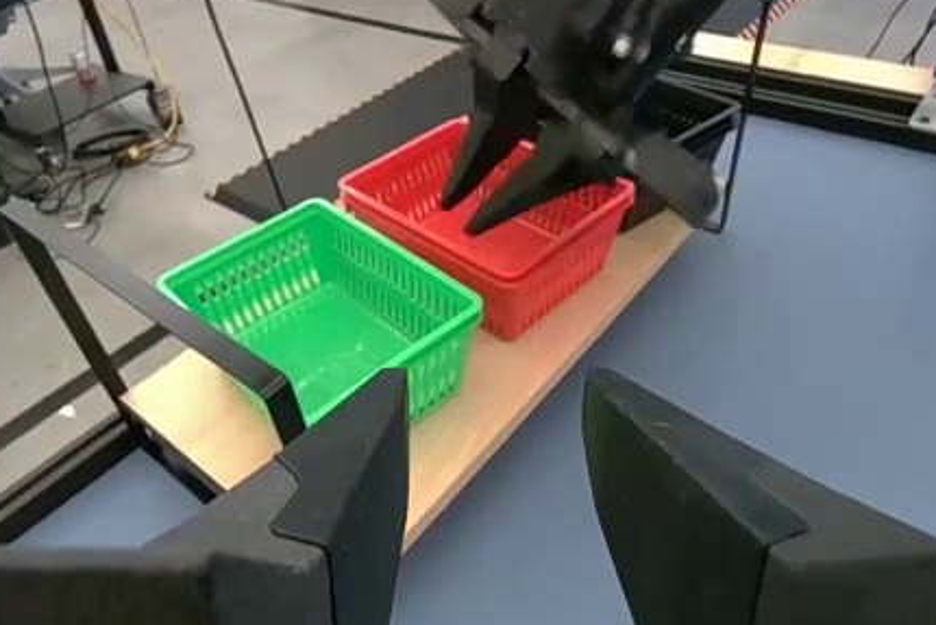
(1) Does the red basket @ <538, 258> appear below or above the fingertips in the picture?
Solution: above
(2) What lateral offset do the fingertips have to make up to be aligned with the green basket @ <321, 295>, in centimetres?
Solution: 8.0 centimeters left
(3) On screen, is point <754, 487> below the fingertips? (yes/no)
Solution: yes
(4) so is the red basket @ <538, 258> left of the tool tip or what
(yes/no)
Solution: no
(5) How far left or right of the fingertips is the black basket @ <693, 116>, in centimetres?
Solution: 17.2 centimeters right
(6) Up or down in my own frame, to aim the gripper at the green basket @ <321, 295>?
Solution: down
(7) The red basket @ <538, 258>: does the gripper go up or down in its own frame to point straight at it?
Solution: down
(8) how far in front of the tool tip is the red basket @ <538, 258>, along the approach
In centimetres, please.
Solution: 25.9 centimeters
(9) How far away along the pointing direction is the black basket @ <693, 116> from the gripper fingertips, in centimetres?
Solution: 40.4 centimeters
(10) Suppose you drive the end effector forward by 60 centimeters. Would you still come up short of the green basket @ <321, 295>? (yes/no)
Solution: no
